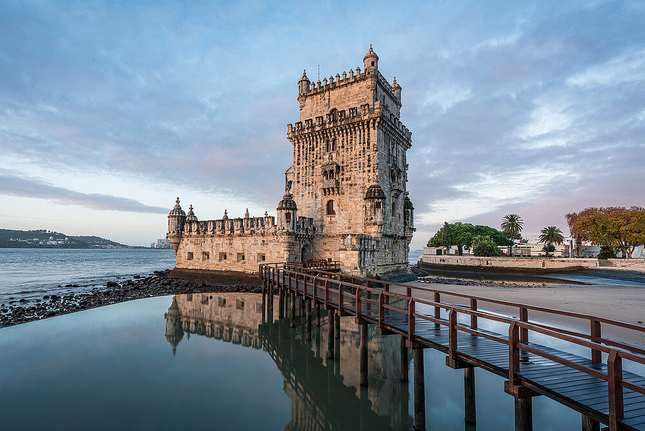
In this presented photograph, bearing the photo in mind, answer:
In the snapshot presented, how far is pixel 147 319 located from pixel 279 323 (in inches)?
326

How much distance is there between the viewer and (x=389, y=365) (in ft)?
41.0

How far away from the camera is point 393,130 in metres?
31.5

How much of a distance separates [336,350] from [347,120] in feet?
70.3

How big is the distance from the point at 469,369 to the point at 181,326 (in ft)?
51.4

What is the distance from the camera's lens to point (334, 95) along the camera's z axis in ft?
103

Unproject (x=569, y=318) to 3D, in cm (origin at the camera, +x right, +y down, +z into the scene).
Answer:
(1388, 576, 1815)

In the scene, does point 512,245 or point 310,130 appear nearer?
point 310,130

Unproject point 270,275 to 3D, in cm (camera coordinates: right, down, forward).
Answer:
(-384, 435, 2317)

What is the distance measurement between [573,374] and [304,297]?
11208mm

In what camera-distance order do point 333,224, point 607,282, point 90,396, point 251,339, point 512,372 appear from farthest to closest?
point 607,282, point 333,224, point 251,339, point 90,396, point 512,372

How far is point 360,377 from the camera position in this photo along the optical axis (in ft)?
37.1

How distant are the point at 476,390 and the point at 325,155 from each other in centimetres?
2418

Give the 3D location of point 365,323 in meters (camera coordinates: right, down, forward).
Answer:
(1.44, 3.63, 10.86)

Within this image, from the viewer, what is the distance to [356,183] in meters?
29.1

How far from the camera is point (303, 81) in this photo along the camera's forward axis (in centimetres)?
3348

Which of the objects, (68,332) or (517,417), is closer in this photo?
(517,417)

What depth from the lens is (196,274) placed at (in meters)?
33.8

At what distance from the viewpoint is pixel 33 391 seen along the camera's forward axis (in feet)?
33.2

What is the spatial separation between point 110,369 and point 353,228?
20760 mm

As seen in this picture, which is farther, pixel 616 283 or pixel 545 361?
pixel 616 283

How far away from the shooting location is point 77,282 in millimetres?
38774

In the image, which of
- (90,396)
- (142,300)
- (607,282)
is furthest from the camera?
(607,282)
